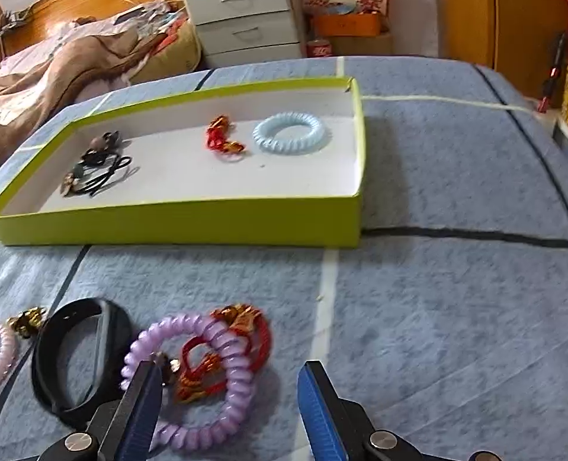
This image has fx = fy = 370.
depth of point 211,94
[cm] 29.0
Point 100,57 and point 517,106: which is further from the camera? point 100,57
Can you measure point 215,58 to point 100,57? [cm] 50.8
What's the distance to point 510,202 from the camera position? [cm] 19.1
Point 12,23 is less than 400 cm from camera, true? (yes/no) yes
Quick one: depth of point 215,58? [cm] 133.2
